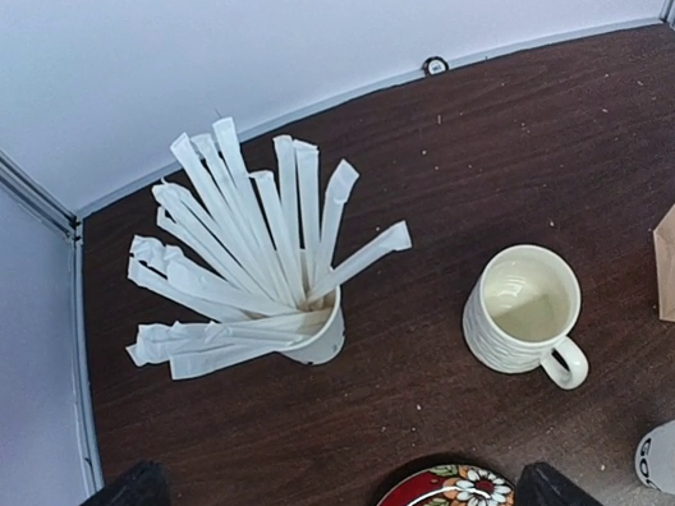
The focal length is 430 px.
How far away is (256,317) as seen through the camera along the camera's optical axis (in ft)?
1.017

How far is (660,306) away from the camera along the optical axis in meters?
0.374

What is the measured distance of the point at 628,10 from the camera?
592 millimetres

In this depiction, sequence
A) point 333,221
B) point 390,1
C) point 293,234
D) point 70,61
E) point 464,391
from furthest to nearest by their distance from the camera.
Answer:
point 390,1
point 70,61
point 464,391
point 293,234
point 333,221

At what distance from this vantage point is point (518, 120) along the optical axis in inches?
20.55

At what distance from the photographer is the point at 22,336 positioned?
17.08 inches

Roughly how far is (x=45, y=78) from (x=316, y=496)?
0.570 m

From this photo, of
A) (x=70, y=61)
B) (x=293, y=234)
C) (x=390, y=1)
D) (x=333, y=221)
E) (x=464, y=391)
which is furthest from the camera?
(x=390, y=1)

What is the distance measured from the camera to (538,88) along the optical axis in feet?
1.780

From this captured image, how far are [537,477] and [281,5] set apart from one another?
53.8cm

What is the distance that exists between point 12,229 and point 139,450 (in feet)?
1.160

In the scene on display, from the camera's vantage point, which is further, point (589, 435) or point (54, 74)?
point (54, 74)

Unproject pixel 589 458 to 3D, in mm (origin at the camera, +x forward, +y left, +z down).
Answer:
(328, -240, 192)

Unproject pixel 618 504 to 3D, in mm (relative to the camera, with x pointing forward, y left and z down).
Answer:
(299, -267, 235)

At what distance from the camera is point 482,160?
1.645 feet

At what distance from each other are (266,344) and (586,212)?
0.389 metres

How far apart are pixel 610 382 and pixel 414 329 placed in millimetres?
211

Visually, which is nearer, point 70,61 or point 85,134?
point 70,61

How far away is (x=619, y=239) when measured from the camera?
421mm

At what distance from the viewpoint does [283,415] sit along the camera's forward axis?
40.4 cm

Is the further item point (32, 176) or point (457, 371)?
point (32, 176)

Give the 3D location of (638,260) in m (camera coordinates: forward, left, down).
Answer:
(0.405, -0.340, 0.005)

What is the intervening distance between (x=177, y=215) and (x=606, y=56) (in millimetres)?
681
